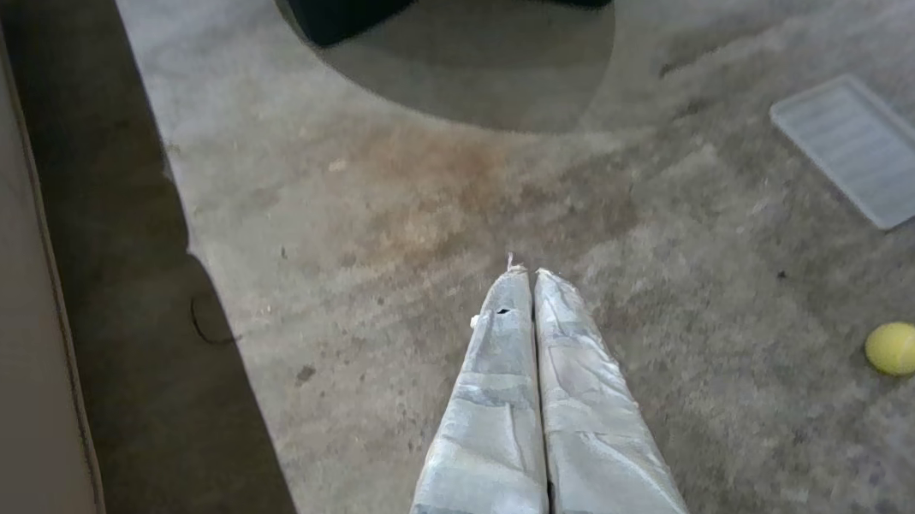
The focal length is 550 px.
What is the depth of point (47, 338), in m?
0.55
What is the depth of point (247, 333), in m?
0.76
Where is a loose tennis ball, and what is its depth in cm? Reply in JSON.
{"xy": [895, 348], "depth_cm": 69.1}
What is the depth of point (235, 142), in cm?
89.7
